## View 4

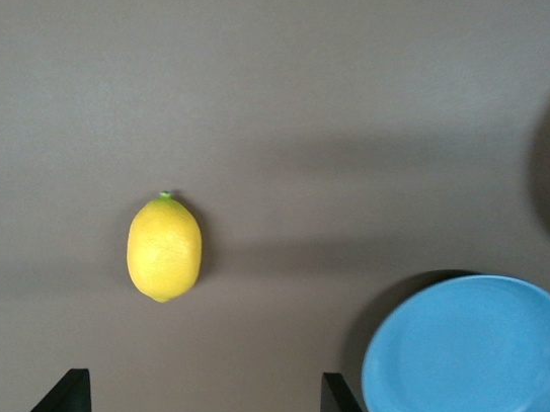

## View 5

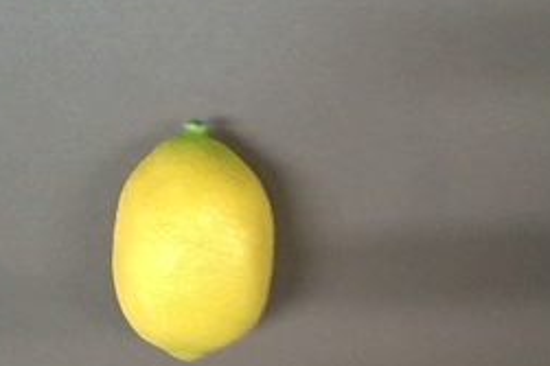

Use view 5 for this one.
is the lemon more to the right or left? left
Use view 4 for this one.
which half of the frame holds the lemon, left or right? left
